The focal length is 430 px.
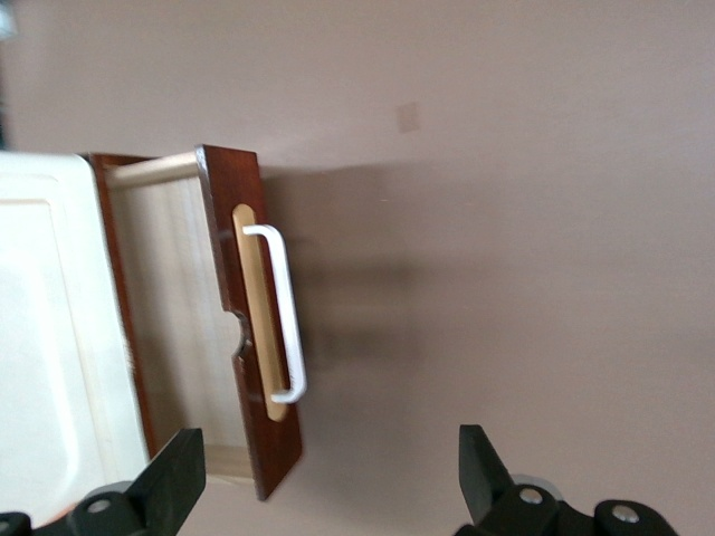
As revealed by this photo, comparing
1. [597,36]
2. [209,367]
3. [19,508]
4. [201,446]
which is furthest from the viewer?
[209,367]

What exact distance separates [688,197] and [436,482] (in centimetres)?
41.7

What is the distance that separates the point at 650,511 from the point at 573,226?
0.379 m

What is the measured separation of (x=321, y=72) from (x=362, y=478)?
517 mm

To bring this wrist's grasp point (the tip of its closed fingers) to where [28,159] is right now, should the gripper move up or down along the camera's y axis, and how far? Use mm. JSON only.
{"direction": "up", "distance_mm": 142}

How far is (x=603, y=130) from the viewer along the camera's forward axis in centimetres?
40.2

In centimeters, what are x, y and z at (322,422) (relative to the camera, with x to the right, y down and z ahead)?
(-5.3, 20.3, 59.0)

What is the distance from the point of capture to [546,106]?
416mm

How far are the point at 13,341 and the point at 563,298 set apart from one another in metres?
0.483

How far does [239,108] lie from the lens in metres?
0.544

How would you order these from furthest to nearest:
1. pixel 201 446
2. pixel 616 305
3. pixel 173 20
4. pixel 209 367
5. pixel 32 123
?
pixel 32 123 > pixel 173 20 > pixel 209 367 > pixel 616 305 > pixel 201 446

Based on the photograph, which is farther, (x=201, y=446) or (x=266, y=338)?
(x=266, y=338)

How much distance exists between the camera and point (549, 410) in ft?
1.546

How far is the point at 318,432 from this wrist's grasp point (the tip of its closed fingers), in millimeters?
465

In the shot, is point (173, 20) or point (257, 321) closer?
point (257, 321)

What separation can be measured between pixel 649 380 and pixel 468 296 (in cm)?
19.4

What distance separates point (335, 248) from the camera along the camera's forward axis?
531 millimetres

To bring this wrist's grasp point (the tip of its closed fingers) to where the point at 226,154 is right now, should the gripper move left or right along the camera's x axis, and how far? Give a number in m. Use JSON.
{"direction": "left", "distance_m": 0.106}

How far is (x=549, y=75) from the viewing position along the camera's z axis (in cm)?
41.0

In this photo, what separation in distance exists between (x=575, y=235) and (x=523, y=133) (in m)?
0.114

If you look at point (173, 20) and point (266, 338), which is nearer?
point (266, 338)

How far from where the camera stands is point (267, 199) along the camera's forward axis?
55.4 centimetres

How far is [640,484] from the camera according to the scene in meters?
0.451

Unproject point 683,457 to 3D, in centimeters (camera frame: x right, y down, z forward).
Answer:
(32.2, 18.3, 43.1)

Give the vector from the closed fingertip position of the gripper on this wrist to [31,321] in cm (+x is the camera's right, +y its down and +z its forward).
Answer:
(-24.1, -1.6, 16.7)

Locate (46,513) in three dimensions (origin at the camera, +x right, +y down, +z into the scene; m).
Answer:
(-0.248, 0.188, 0.341)

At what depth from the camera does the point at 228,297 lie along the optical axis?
1.219ft
